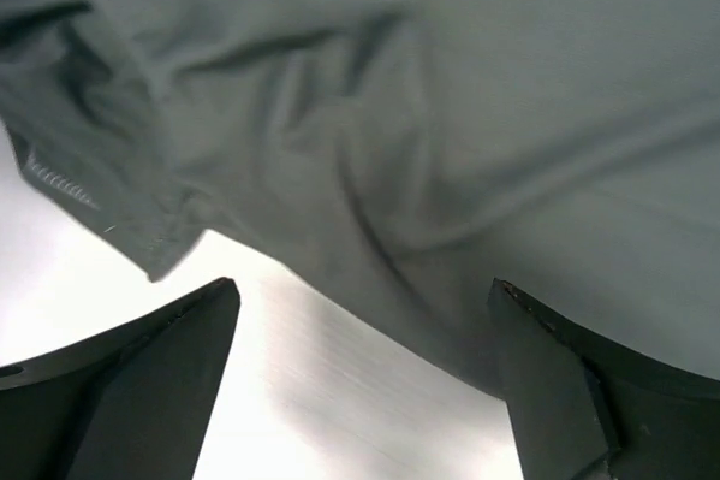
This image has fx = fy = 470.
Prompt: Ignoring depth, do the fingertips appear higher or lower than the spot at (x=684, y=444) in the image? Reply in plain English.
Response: The fingertips are higher in the image.

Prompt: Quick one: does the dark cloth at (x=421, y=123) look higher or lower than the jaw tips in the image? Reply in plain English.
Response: The dark cloth at (x=421, y=123) is higher in the image.

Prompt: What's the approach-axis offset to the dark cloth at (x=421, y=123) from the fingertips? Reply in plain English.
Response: The forward offset of the dark cloth at (x=421, y=123) from the gripper's fingertips along the gripper's pointing direction is 78 mm.

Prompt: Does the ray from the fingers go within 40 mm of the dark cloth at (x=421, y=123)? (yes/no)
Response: yes

